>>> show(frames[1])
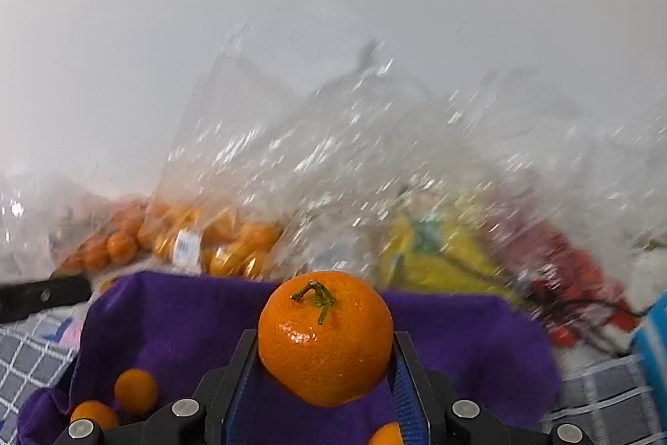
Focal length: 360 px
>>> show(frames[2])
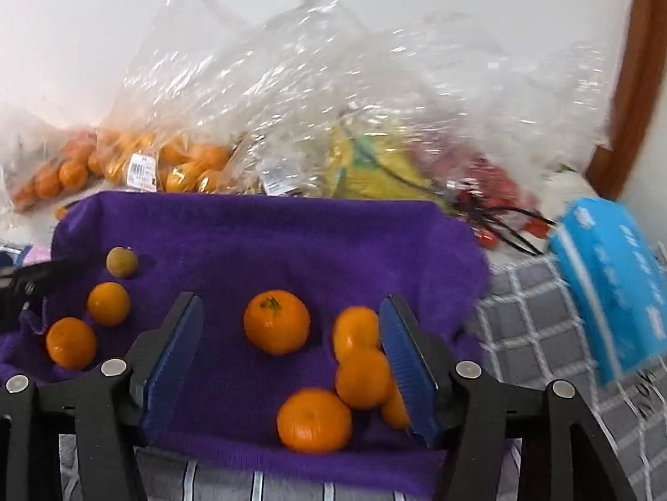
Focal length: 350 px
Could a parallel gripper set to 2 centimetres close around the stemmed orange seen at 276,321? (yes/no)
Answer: no
